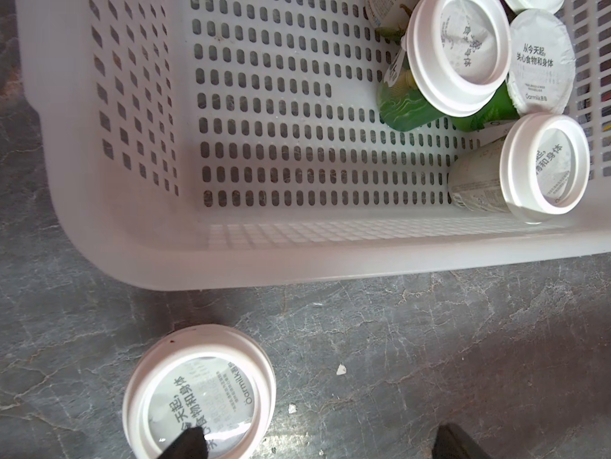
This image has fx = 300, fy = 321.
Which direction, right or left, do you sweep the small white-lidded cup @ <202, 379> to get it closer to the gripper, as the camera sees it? Right
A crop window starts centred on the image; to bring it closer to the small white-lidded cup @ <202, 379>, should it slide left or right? Left
